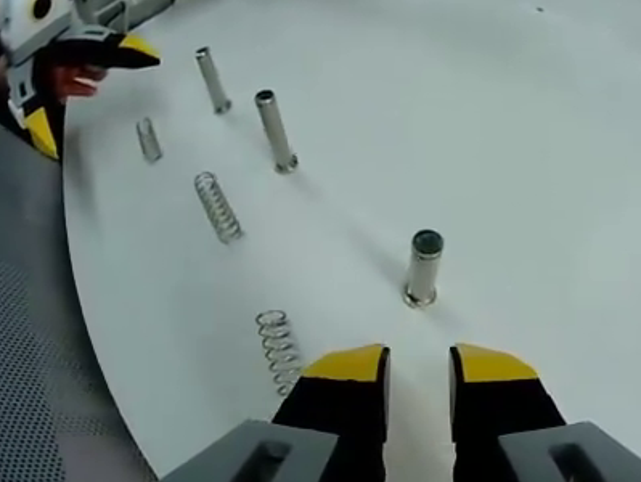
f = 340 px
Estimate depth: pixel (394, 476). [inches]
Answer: 5 inches.
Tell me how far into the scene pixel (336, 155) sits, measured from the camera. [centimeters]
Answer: 22 centimeters.
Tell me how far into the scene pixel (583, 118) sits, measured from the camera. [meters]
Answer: 0.21 meters.
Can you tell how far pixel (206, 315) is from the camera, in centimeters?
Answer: 18 centimeters.
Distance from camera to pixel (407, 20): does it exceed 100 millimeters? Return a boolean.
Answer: True
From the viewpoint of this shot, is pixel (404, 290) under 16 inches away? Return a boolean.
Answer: True
